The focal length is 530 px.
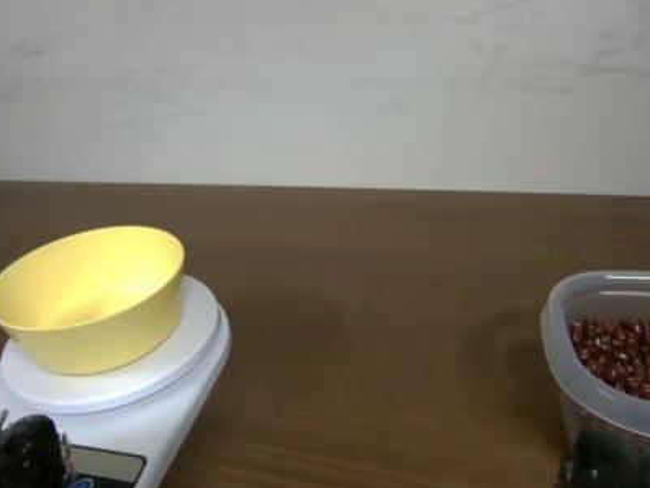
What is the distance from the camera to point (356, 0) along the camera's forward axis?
0.541 meters

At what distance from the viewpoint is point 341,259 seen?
1.623 ft

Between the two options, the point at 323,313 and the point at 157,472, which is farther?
the point at 323,313

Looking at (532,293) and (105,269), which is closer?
(105,269)

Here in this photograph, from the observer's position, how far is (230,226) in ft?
1.871

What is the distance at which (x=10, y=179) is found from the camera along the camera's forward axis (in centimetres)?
74.8

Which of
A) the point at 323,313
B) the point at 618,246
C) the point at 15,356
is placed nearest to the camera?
the point at 15,356

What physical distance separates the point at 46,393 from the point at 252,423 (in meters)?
0.123

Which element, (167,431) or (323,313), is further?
(323,313)

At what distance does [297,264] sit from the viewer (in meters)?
0.491

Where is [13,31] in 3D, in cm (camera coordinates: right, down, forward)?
(-37.6, -25.7, 63.9)

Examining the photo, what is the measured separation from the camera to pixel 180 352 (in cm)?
33.2

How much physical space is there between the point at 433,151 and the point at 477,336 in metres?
0.271

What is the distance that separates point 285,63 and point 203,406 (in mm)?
393

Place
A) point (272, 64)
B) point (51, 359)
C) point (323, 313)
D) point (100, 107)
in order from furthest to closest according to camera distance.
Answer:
point (100, 107) > point (272, 64) > point (323, 313) > point (51, 359)

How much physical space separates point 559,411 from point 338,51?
1.360 feet

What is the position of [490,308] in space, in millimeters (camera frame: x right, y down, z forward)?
(128, 50, 413)

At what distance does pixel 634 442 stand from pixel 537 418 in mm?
84

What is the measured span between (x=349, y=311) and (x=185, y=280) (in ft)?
0.424

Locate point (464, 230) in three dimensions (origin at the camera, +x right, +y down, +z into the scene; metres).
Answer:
(0.138, -0.014, 0.531)

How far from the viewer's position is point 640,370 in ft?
0.913

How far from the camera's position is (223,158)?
2.160 feet

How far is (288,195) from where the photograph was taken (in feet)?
2.084
